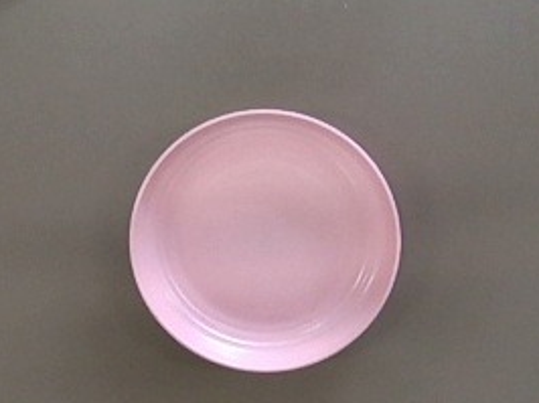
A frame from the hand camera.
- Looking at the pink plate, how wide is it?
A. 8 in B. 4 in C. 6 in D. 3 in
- A
